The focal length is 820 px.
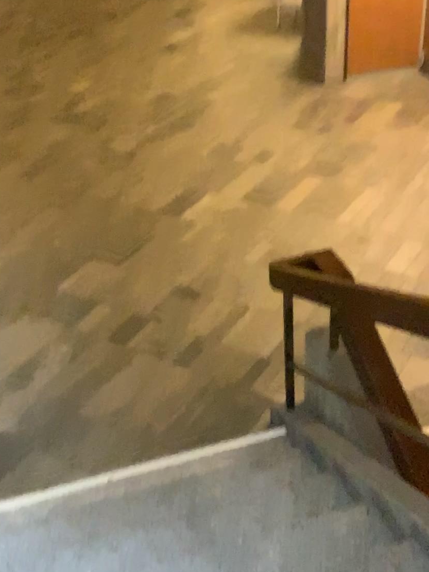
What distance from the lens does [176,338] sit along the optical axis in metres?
4.98

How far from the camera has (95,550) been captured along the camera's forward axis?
3.16m

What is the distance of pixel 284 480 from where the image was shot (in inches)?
138

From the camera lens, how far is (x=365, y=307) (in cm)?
273

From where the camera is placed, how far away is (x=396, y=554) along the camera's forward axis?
2.73m

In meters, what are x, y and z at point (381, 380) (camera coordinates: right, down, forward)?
(0.66, 0.37, 3.23)

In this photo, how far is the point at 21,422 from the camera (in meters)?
4.44

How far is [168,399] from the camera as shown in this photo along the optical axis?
4.50m

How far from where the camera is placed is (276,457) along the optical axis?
12.5 feet

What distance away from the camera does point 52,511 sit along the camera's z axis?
11.9 ft
